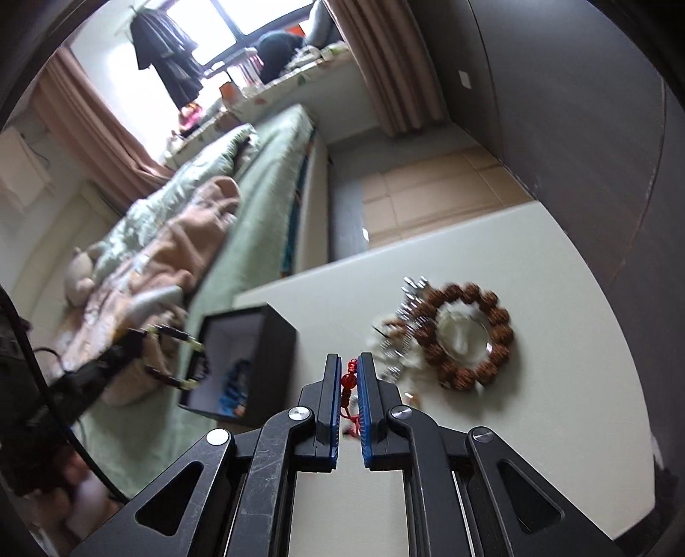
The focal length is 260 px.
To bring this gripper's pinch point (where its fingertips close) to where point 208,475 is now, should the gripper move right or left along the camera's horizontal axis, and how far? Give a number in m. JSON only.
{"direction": "left", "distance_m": 0.036}

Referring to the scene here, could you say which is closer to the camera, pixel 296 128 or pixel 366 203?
pixel 296 128

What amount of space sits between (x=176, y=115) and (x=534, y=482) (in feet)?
9.459

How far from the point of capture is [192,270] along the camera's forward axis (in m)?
0.452

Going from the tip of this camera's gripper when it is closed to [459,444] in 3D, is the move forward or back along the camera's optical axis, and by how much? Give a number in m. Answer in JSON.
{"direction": "back", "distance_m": 0.063}

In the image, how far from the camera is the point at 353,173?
1350 millimetres

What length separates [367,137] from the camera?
1.490 meters

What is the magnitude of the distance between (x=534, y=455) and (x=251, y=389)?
0.239m

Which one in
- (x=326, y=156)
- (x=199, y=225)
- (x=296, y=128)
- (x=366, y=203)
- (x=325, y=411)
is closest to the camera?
(x=325, y=411)

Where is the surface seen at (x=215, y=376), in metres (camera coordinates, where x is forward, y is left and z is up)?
(0.284, 0.159, -0.100)

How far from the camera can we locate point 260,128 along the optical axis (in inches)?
45.39

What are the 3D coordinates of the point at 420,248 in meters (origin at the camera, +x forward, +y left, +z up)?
(0.290, -0.084, 0.053)

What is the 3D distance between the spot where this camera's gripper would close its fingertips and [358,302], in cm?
15.8

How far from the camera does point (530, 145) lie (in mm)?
629

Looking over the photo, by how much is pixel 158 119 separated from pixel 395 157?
2.041m

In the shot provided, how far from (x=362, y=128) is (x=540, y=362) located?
1.719 m

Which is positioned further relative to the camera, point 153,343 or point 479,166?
point 479,166

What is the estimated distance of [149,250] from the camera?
50.2 cm

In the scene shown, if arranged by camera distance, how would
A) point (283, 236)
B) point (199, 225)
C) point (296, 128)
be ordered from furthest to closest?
point (296, 128) → point (283, 236) → point (199, 225)

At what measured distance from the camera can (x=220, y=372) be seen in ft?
0.963

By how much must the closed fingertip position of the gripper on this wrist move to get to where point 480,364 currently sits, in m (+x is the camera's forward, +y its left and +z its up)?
(0.056, -0.106, -0.018)

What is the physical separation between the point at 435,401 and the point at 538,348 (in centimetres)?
10.0

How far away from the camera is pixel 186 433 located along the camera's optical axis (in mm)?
273

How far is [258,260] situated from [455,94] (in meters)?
1.376

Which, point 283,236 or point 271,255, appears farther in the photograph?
point 283,236

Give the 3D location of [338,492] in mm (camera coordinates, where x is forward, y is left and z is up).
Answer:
(179, 7, -168)

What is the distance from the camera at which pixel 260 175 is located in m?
0.662
